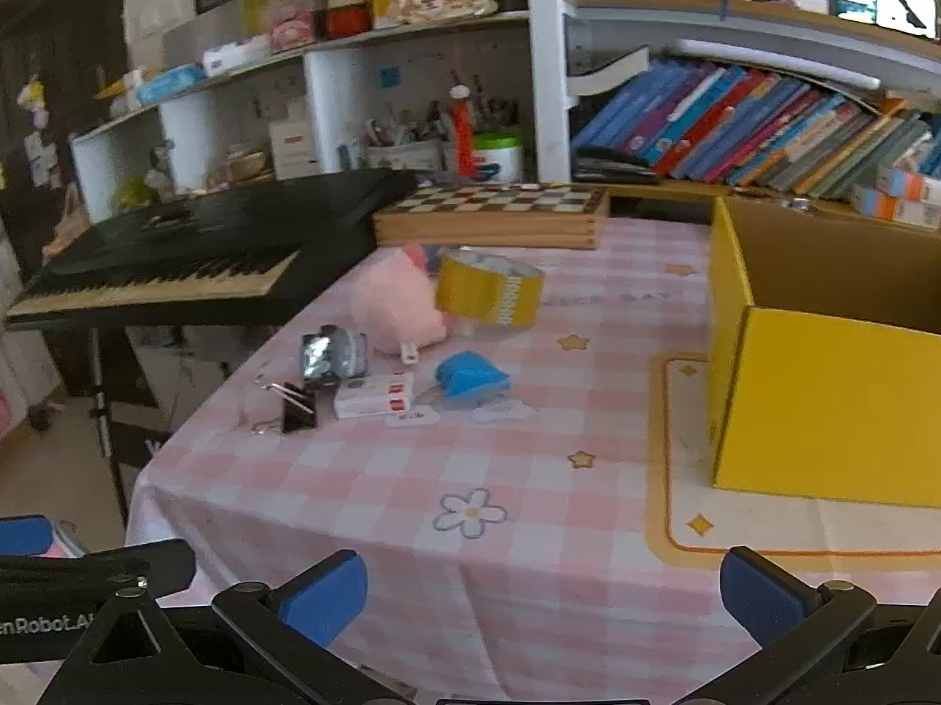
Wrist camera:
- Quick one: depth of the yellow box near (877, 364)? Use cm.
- The depth is 23.0 centimetres.
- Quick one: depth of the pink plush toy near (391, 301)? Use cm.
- The depth is 39.7 centimetres.
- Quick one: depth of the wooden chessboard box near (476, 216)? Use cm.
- The depth is 60.8 centimetres.
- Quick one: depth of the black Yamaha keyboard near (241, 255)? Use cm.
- The depth is 65.1 centimetres.
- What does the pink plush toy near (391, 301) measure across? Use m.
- Something like 0.067 metres.
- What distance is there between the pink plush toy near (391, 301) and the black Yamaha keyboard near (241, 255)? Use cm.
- It comes to 42.3 centimetres.
